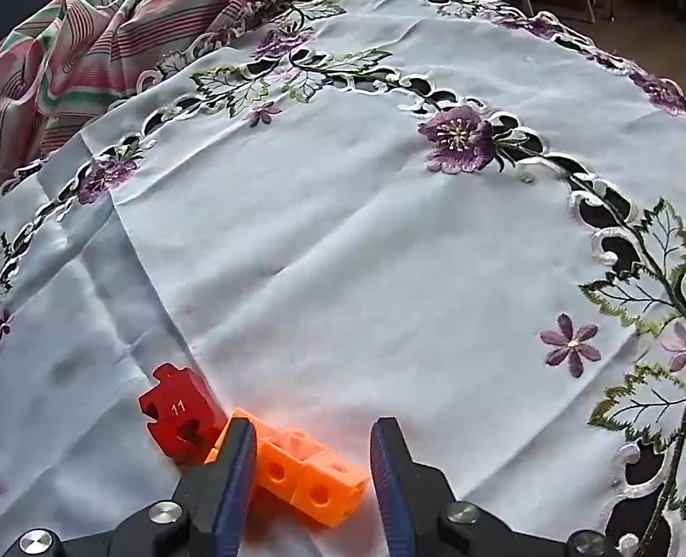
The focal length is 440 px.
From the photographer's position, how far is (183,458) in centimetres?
17.7

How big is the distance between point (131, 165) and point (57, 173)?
4.19 inches

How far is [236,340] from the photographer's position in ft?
0.697

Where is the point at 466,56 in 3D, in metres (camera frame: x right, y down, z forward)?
(0.101, -0.179, 0.309)

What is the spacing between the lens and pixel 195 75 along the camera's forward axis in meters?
0.368

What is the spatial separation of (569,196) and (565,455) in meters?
0.138

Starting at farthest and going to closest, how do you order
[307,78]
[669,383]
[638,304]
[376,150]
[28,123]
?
1. [28,123]
2. [307,78]
3. [376,150]
4. [638,304]
5. [669,383]

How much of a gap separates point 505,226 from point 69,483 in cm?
27.1

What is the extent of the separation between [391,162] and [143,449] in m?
0.212

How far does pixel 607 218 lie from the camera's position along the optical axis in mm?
202

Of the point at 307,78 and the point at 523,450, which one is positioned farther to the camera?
the point at 307,78

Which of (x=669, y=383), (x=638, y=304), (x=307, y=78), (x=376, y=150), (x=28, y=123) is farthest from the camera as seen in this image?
(x=28, y=123)

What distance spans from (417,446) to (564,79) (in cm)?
27.9

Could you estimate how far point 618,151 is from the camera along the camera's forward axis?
22.6 centimetres

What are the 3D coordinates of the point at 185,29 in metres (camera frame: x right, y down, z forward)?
(-0.163, -0.273, 0.393)

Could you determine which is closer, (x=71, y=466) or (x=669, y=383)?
(x=669, y=383)

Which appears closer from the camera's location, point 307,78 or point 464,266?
point 464,266

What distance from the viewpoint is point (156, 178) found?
30.4 centimetres

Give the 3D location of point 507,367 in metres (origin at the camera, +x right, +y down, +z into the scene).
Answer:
(0.070, 0.037, 0.174)

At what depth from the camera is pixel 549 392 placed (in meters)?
0.163

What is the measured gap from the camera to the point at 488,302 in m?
0.194

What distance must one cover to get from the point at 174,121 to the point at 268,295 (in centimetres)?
21.8

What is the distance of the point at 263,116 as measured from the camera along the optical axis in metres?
0.315
